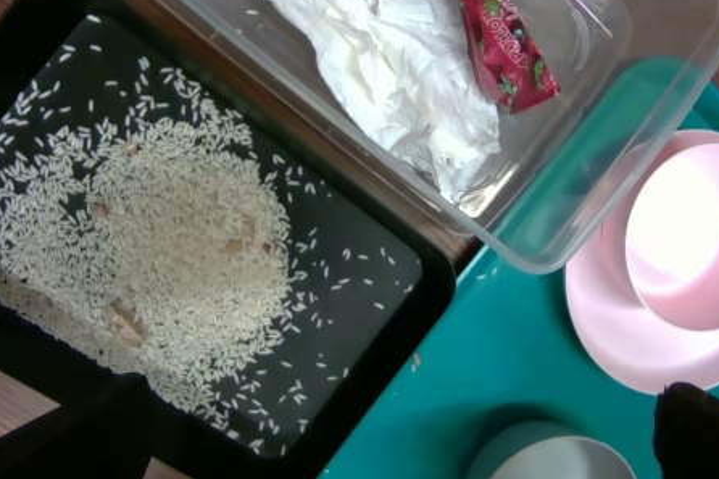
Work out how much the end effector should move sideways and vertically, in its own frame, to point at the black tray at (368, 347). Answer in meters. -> 0.026 meters left; 0.155 meters down
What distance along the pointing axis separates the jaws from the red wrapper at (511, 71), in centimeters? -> 22.4 centimeters
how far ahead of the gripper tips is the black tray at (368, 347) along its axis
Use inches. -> 7.9 inches
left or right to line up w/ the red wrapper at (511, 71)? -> Right
